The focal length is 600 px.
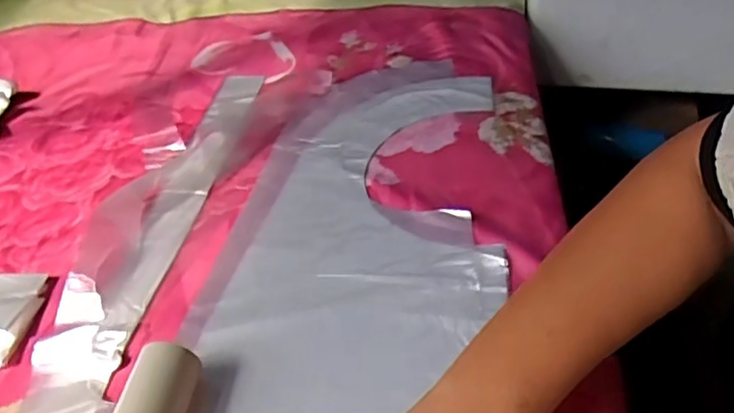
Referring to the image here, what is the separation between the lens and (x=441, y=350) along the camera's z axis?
394 mm

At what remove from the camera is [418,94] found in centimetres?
61.0

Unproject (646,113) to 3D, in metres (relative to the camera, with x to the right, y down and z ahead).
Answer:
(0.378, -0.126, 0.801)

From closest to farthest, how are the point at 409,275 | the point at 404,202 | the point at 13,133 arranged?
the point at 409,275 < the point at 404,202 < the point at 13,133

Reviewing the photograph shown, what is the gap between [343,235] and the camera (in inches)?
18.82

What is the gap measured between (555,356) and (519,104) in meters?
0.34

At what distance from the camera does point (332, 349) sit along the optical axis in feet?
1.30

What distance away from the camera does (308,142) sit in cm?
57.0

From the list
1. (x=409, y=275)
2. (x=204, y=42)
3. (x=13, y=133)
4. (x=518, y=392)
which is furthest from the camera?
(x=204, y=42)

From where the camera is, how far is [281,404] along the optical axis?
368 millimetres

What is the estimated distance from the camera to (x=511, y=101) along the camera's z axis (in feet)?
1.95

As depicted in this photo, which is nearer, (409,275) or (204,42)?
(409,275)

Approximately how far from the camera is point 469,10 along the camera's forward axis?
2.326ft

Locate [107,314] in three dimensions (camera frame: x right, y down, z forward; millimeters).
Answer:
(-189, 79, 437)

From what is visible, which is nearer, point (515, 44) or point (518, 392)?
point (518, 392)

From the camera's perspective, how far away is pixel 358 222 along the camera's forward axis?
486 millimetres

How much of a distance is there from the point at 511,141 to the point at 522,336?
0.912 ft

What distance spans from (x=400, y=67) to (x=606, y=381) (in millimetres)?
407

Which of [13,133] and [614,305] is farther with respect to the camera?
[13,133]

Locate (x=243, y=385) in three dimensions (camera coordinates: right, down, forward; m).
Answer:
(-0.079, 0.115, 0.382)

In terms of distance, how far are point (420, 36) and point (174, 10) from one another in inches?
14.06

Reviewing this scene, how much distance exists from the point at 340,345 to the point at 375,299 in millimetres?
45

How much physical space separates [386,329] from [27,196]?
0.37 metres
